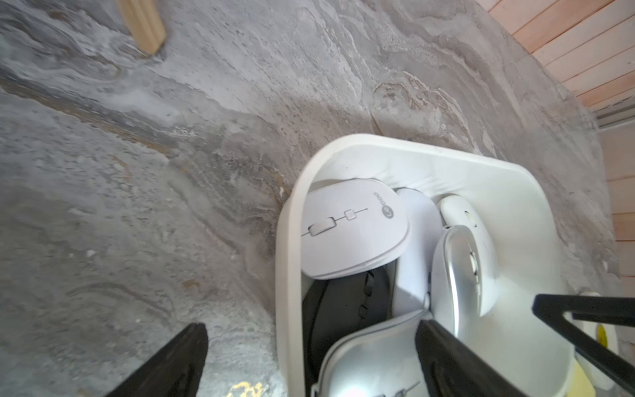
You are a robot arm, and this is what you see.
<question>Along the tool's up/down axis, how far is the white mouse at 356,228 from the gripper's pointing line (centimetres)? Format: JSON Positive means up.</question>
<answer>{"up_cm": 1.7}</answer>
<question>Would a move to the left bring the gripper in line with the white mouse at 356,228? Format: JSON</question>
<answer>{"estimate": false}</answer>
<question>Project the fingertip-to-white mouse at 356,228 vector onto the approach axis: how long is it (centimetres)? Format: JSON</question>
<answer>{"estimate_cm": 4.8}</answer>
